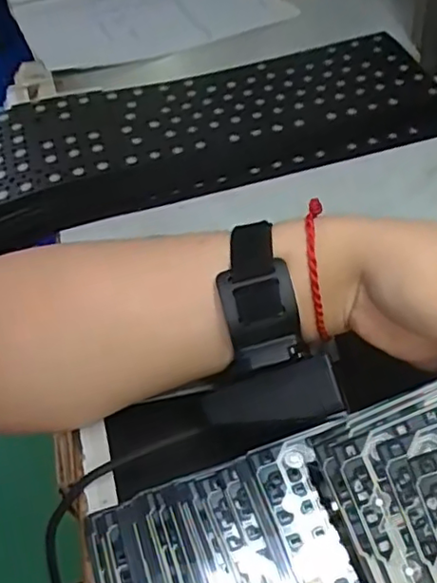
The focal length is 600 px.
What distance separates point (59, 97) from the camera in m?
0.549

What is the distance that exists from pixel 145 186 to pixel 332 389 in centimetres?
25.4

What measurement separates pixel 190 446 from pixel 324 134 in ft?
1.011

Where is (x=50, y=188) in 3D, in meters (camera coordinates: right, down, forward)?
(-0.130, -0.080, 0.474)

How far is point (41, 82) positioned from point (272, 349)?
400 mm

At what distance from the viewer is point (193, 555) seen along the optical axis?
0.875 ft

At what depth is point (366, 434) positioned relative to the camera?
10.46 inches

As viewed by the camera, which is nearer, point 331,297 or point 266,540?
point 266,540

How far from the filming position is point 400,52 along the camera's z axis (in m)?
0.580

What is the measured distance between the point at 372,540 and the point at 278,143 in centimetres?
34.6

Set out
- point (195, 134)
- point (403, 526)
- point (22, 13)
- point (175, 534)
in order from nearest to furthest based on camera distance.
point (403, 526) < point (175, 534) < point (195, 134) < point (22, 13)

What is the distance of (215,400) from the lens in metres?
0.306

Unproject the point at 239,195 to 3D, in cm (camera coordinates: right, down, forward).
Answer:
(1.7, -7.7, 48.3)

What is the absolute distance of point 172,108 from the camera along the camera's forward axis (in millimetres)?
536

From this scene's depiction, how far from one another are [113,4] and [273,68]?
0.309m

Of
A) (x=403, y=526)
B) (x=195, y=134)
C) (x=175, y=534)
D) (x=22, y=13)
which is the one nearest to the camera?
(x=403, y=526)

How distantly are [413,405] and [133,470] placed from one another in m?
0.146

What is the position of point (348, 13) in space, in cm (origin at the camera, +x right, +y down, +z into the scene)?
(15.4, -33.0, 72.4)

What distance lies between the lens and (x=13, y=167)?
1.606 feet

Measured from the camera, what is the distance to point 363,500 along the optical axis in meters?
0.253

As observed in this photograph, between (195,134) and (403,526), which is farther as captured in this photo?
(195,134)

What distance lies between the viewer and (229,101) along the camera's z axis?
0.547 meters

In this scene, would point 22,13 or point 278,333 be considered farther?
point 22,13
